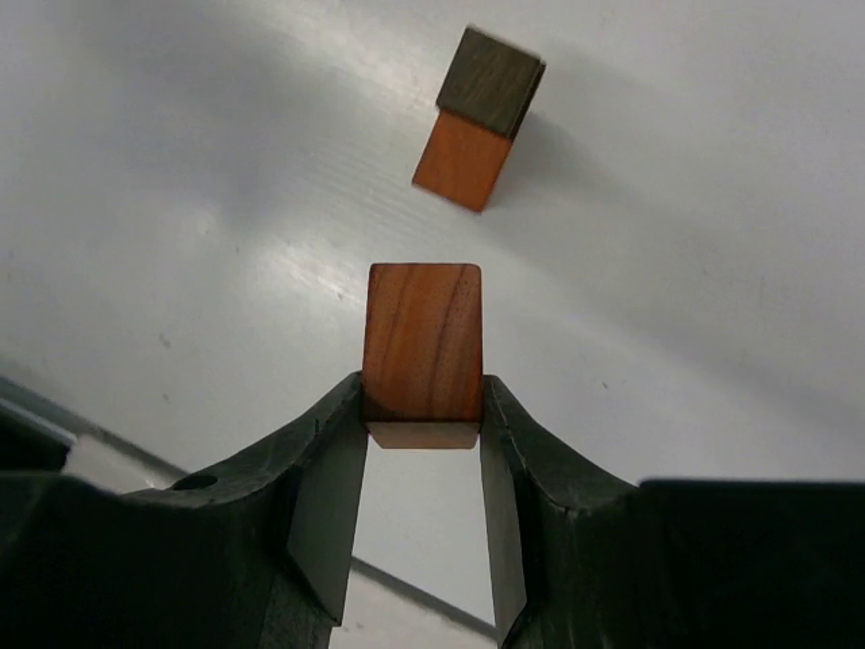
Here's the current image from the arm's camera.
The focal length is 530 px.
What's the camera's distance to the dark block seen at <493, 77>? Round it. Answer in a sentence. It's about 19 cm away.
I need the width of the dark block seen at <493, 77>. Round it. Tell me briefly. roughly 3 cm
